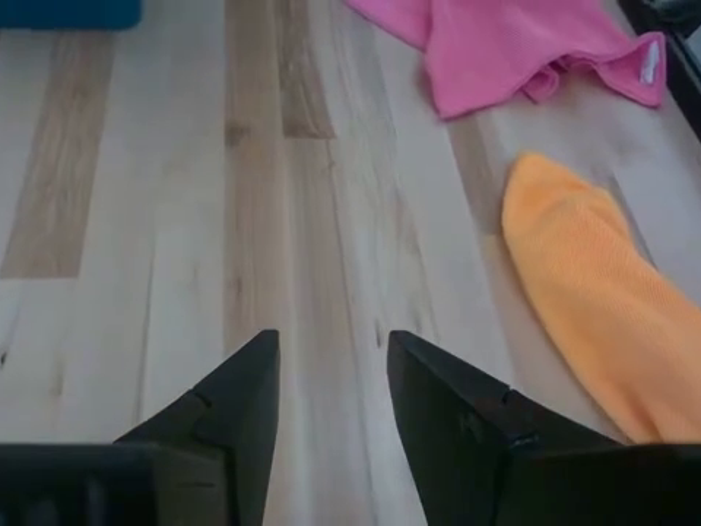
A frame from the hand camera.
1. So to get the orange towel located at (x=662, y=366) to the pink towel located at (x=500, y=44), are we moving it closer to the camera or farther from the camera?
Farther
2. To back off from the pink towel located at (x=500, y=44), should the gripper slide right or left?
Left
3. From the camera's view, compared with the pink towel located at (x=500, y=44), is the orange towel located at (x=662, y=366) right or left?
Right
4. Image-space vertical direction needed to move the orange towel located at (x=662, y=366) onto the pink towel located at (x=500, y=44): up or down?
Up
